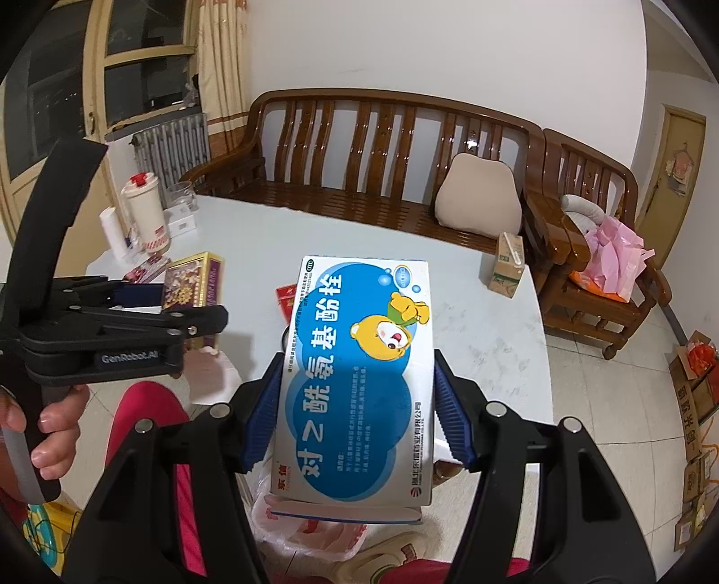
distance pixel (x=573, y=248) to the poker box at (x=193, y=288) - 1.009 metres.
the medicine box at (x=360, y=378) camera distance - 0.100 metres.
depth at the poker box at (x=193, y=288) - 0.163 metres.
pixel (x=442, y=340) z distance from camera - 0.403 metres.
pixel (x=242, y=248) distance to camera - 0.570 metres.
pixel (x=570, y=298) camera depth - 0.856 metres.
